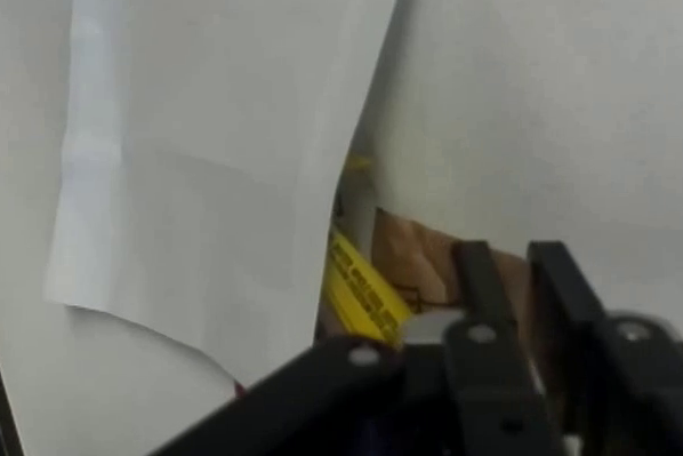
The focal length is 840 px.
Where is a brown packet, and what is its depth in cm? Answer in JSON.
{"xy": [412, 263], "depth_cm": 18.2}
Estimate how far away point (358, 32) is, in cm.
19.6
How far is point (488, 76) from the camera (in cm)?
18.4
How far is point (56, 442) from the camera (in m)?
0.270
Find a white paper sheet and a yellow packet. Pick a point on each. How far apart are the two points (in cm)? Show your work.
White paper sheet: at (218, 81), depth ≈ 22.2 cm
Yellow packet: at (366, 292), depth ≈ 18.1 cm
Gap across the image ≈ 6.4 cm
Depth gap = 22.2 − 18.1 = 4.1 cm
Total distance = √(gap across the image² + depth gap²) = √(6.4² + 4.1²) = 7.6 cm
